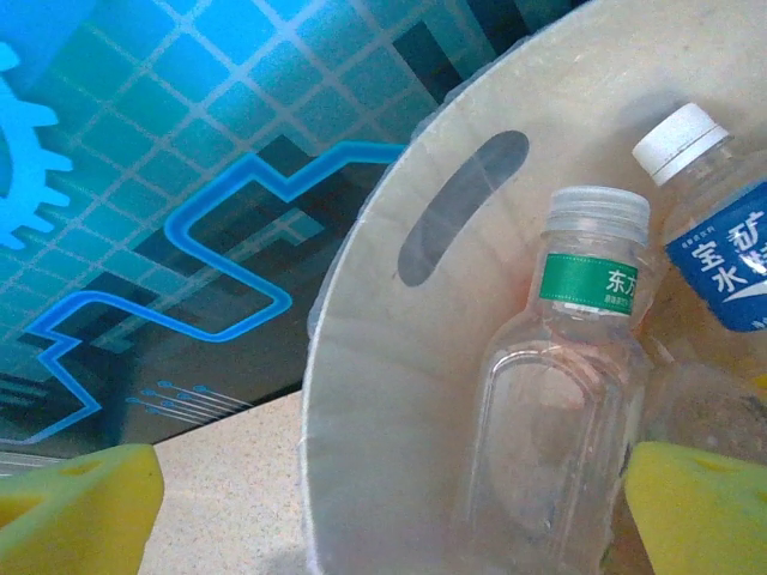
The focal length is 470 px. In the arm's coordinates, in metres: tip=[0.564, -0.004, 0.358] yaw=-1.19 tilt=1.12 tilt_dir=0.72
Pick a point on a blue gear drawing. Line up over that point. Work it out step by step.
Blue gear drawing: pixel (19, 116)
Where the gripper would land: (570, 515)
Gap right in the picture ≈ -0.222 m
Gap up in the picture ≈ 0.213 m
Picture right, in the arm's axes = (cos(yaw), sin(yaw)) = (cos(-1.19), sin(-1.19)) = (0.372, -0.928)
Picture up, in the arm's axes = (-sin(yaw), cos(yaw)) = (0.928, 0.372)
Move = gap right × picture right + gap up × picture up = -0.222 × (0.372, -0.928) + 0.213 × (0.928, 0.372) = (0.115, 0.285) m
Target = tip + move = (0.564, -0.004) + (0.115, 0.285) = (0.679, 0.281) m
Distance to move = √(0.115² + 0.285²) = 0.307 m
Lined up to begin with (within 0.02 m)? 0.307 ≥ 0.02, so no
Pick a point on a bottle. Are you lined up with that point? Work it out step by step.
Bottle: pixel (566, 370)
Where the gripper would land: (570, 515)
Gap right in the picture ≈ 0.014 m
Gap up in the picture ≈ 0.047 m
Picture right, in the arm's axes = (cos(yaw), sin(yaw)) = (cos(-1.19), sin(-1.19)) = (0.372, -0.928)
Picture up, in the arm's axes = (-sin(yaw), cos(yaw)) = (0.928, 0.372)
Move = gap right × picture right + gap up × picture up = 0.014 × (0.372, -0.928) + 0.047 × (0.928, 0.372) = (0.049, 0.004) m
Target = tip + move = (0.564, -0.004) + (0.049, 0.004) = (0.613, 0.000) m
Distance to move = √(0.049² + 0.004²) = 0.049 m
Lined up (within 0.02 m)? 0.049 ≥ 0.02, so no
